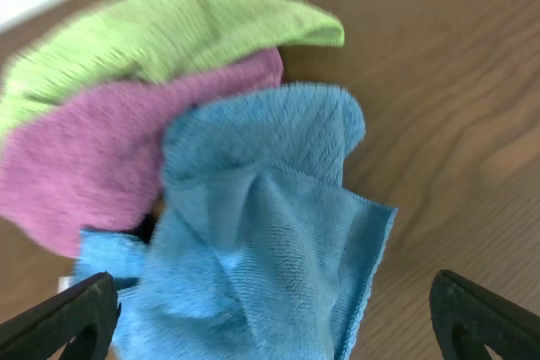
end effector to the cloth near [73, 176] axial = 9.2 centimetres
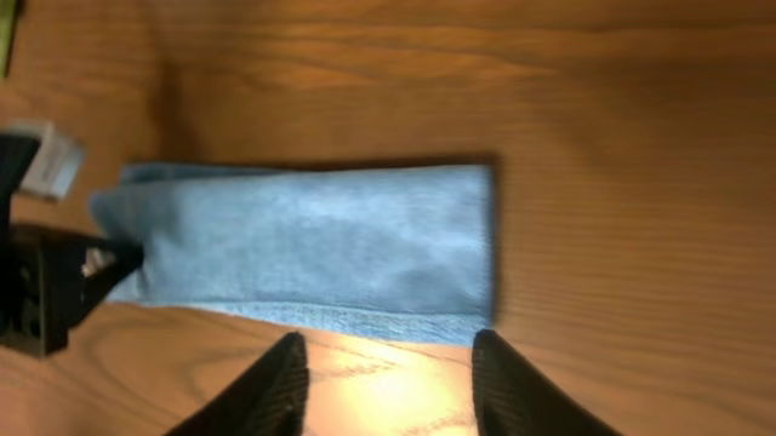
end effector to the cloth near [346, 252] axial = 14.9 centimetres
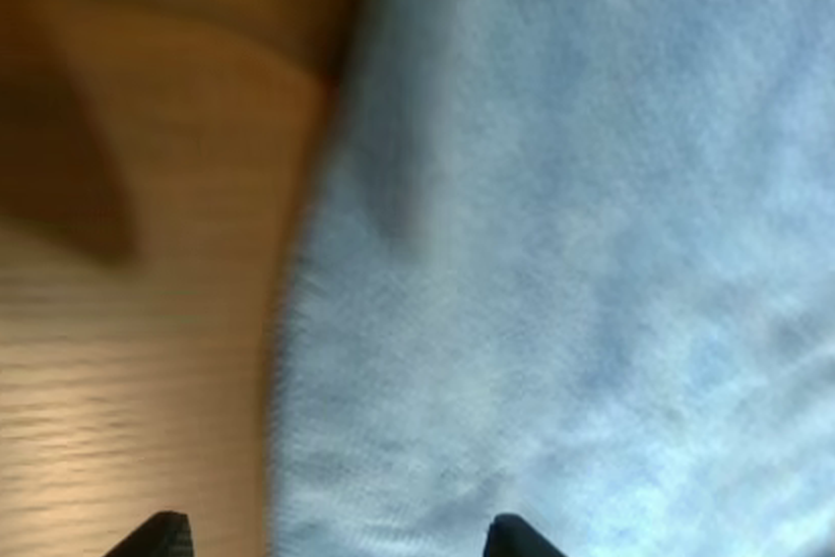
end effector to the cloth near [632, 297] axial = 8.5 centimetres
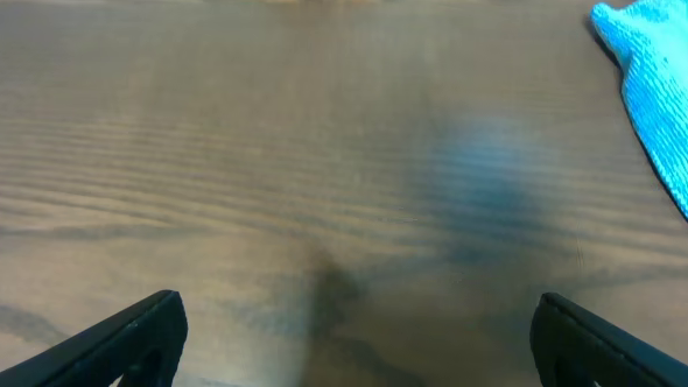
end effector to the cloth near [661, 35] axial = 16.0 centimetres
